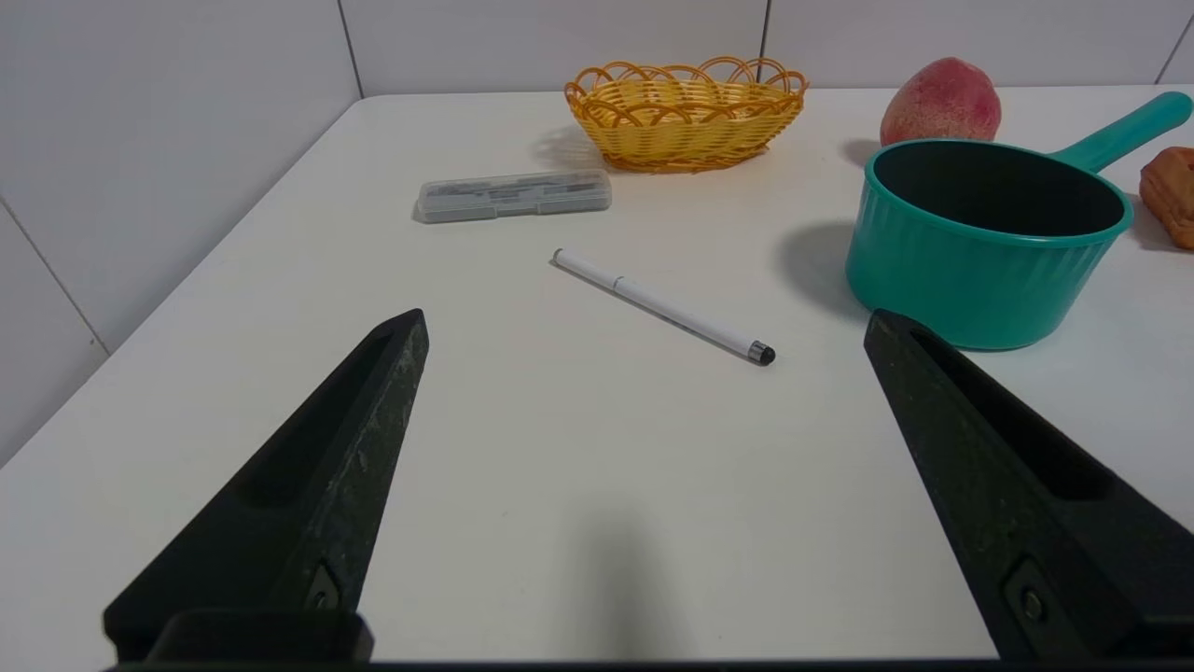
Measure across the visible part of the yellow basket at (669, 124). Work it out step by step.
Physical size: about 16.3 cm
Edges: (577, 120), (801, 109)
Apparent size = sqrt((801 - 577)^2 + (120 - 109)^2) = 224 px
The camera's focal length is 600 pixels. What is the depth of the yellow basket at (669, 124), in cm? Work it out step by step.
Distance = focal length * physical size / apparent size = 600 * 16.3 / 224 = 43.7 cm
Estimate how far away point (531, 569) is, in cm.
20.4
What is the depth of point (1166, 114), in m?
0.312
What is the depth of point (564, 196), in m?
0.395
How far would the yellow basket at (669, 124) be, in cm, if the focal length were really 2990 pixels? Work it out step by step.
Distance = focal length * physical size / apparent size = 2990 * 16.3 / 224 = 217.6 cm
